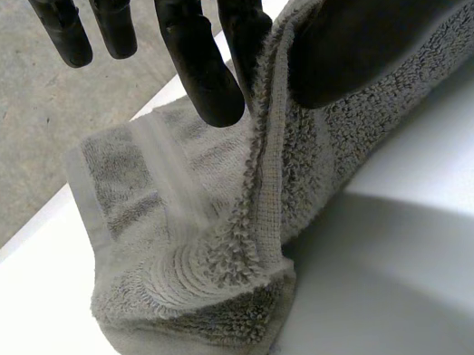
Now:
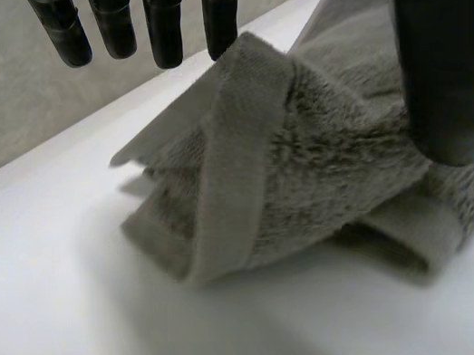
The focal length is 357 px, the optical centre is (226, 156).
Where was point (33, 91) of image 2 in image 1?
[114, 75]
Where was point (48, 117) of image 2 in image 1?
[130, 95]
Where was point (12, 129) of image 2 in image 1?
[105, 112]
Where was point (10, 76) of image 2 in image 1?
[94, 66]
